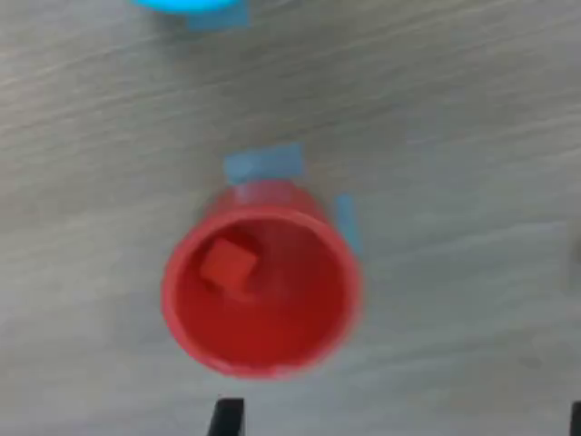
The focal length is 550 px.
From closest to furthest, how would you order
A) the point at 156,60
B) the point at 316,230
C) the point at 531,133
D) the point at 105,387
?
the point at 316,230, the point at 156,60, the point at 531,133, the point at 105,387

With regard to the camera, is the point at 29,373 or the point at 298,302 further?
the point at 29,373

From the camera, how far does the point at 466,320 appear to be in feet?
1.197

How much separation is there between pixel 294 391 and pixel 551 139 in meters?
0.228

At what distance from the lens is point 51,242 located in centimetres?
33.2

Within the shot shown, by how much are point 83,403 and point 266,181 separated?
204 mm

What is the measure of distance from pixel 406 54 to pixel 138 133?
0.151 meters

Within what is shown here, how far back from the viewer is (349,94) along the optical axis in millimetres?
304

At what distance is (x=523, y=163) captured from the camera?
0.324 m

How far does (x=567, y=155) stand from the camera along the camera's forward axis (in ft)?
1.060

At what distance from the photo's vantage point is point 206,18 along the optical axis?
286mm

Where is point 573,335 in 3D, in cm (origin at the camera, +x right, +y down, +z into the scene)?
(18.8, 7.7, 37.2)

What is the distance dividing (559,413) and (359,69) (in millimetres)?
283

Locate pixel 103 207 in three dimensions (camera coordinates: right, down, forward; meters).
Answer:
(-0.108, -0.007, 0.324)

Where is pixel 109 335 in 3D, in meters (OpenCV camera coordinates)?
(-0.116, 0.075, 0.359)

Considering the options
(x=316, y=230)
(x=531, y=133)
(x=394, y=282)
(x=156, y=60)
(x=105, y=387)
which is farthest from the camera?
(x=105, y=387)

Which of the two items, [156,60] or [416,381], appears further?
[416,381]

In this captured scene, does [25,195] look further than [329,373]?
No

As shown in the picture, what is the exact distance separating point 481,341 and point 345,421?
11.0cm

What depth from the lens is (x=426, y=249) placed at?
34.3 centimetres

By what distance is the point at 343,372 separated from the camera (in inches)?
14.88

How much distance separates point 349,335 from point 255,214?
15.1 cm

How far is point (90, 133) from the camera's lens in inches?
12.10
